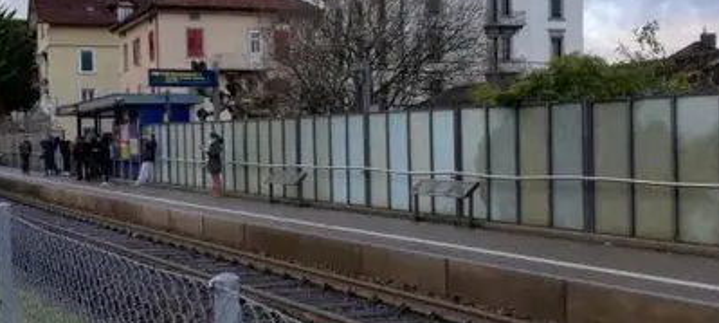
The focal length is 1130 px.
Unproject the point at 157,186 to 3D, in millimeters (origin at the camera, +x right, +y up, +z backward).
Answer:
(-6190, -773, -34724)

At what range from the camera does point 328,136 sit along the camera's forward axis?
24553mm

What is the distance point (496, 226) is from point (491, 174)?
93 centimetres

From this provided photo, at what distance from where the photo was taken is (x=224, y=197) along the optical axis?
94.1 ft

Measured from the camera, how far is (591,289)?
11.4 metres

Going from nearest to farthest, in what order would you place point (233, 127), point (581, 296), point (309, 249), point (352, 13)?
point (581, 296) → point (309, 249) → point (233, 127) → point (352, 13)

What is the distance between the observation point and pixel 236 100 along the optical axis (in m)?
45.1

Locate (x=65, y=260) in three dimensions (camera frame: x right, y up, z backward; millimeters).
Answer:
(-1444, -487, -5569)

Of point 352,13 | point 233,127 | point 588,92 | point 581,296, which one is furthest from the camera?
point 352,13

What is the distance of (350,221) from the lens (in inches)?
818

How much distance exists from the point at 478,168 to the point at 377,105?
61.1 ft

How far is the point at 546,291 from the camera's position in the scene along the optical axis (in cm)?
1213

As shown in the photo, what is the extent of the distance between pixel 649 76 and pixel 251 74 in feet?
93.0

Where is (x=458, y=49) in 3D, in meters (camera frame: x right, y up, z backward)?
(3.52, 3.97, -40.18)

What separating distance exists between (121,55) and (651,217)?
62.7 meters

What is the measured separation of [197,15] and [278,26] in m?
21.3

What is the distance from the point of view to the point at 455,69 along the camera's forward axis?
39695mm

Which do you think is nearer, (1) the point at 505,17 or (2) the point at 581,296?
(2) the point at 581,296

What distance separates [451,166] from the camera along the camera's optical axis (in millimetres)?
20267

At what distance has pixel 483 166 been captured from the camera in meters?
19.3

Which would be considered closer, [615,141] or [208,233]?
[615,141]

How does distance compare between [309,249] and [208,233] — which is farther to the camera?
[208,233]

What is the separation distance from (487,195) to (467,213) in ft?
1.88
